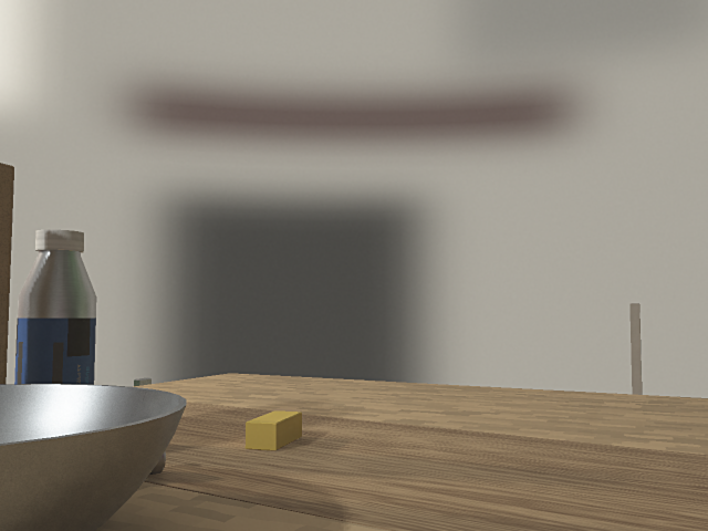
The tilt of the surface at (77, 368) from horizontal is 90°.
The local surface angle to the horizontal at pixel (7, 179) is 90°.
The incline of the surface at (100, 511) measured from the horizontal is 51°.
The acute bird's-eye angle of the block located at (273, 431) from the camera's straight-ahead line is 15°.
